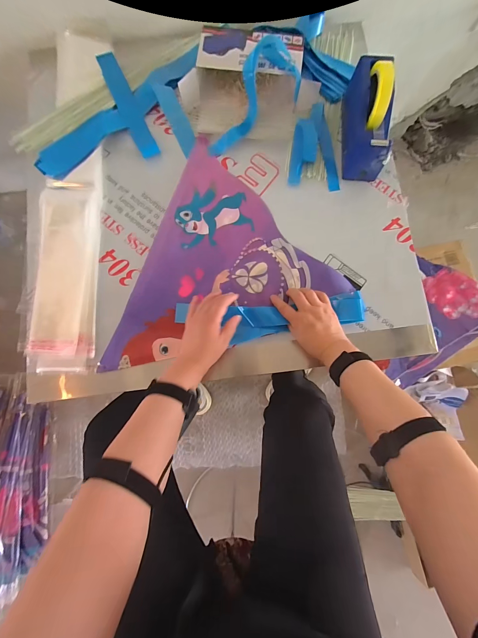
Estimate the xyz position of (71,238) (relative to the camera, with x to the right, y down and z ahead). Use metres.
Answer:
(-0.331, -0.159, 0.549)

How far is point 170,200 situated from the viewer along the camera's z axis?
0.580m

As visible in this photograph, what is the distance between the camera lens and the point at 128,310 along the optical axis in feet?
1.781

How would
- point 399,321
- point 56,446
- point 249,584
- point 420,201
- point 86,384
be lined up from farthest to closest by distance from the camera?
point 420,201 > point 56,446 > point 86,384 > point 399,321 > point 249,584

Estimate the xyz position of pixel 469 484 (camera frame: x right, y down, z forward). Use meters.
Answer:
(0.225, 0.161, 0.272)

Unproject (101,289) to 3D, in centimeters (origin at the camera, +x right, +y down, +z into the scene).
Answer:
(-27.0, -5.8, 54.7)

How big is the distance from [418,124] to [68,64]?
119.3cm

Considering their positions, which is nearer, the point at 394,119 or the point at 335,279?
the point at 335,279

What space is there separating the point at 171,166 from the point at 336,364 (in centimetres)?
52.2

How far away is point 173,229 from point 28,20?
949 millimetres

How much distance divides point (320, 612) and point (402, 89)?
1.357 metres

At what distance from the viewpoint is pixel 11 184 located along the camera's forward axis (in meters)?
1.022

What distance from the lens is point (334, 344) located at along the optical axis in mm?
478

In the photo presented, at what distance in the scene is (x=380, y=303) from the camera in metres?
0.553

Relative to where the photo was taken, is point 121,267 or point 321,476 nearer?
point 321,476

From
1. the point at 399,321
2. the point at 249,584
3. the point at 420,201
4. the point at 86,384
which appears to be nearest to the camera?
the point at 249,584

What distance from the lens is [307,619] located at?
0.373 m

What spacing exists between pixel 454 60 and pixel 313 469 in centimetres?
120.3

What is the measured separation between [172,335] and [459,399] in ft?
2.980

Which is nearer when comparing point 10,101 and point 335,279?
point 335,279

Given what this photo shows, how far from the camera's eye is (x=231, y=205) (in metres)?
0.585

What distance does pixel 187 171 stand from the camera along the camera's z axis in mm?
591

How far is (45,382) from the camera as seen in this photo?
0.537 m
